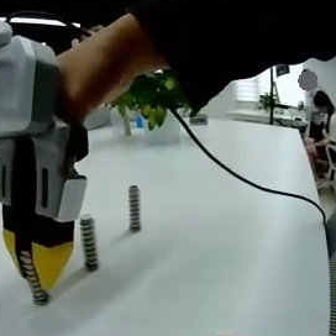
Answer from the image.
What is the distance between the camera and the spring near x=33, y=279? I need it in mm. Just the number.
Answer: 178
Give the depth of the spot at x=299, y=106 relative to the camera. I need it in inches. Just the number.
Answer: 120.1
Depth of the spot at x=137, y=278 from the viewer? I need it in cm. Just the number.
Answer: 23.1
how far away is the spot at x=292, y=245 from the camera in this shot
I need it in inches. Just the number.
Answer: 11.5
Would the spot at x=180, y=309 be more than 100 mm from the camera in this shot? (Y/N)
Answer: Y
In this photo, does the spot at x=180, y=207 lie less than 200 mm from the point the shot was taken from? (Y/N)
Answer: N
